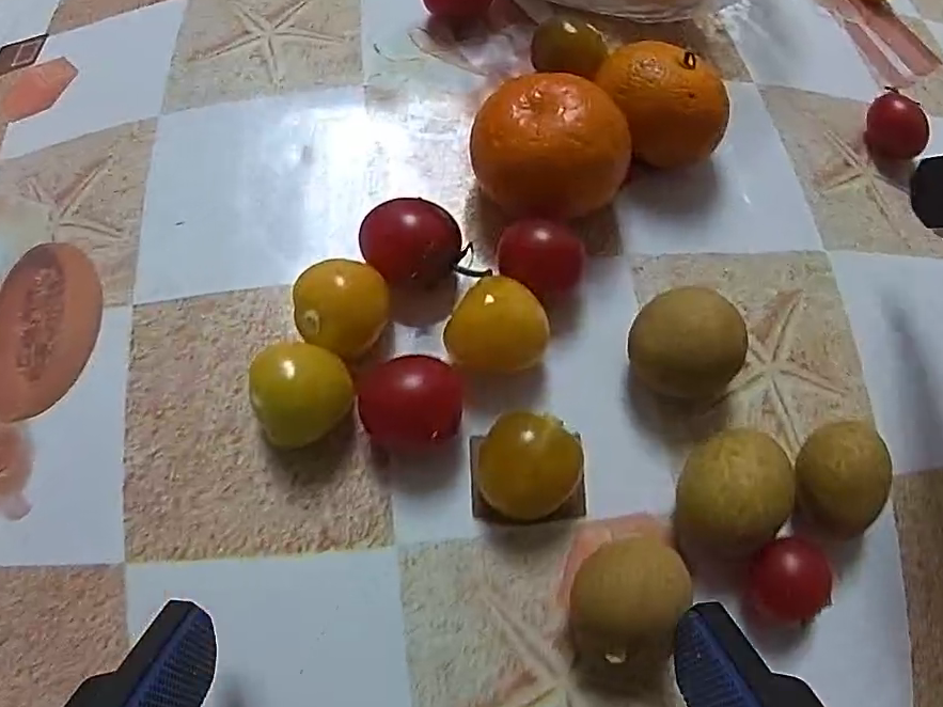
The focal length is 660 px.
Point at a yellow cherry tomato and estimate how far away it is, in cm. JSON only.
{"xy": [339, 295], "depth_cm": 13.6}
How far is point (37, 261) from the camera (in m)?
0.160
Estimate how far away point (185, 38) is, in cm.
18.3
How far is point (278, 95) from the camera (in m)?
0.175
